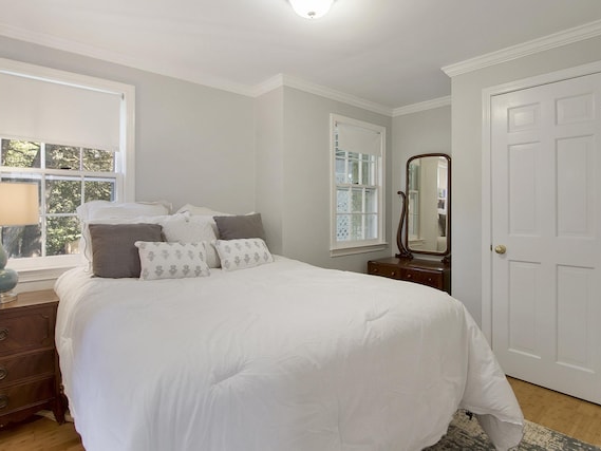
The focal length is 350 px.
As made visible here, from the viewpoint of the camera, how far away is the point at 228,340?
1.17m

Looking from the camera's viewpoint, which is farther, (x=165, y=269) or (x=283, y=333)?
(x=165, y=269)

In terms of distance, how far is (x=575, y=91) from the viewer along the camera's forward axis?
2.33 m

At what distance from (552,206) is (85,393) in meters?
2.91

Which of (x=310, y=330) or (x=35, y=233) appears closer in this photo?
(x=310, y=330)

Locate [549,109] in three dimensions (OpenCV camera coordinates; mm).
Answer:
(1756, -818, 2438)

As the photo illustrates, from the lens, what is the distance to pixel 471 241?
2893 mm

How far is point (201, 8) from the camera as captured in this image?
216 centimetres

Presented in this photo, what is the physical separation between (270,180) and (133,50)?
149 centimetres

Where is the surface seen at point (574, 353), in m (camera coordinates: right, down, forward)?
(1.88, 0.88, 2.37)

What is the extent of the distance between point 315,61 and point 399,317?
226cm

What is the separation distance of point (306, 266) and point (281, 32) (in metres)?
1.64

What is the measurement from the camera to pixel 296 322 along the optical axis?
133 centimetres

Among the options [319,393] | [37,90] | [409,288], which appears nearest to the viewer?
[319,393]

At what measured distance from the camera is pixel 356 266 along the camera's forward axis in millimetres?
3984

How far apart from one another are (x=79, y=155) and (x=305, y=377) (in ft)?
8.44

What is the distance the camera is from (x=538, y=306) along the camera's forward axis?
8.29 ft

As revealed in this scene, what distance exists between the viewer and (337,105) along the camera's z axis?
146 inches

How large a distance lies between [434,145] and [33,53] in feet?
11.9

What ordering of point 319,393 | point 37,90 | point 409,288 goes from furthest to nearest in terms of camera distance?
point 37,90
point 409,288
point 319,393

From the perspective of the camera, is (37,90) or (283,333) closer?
(283,333)

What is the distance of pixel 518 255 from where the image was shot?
8.59 feet

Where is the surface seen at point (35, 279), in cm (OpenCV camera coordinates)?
(-182, 37, 250)
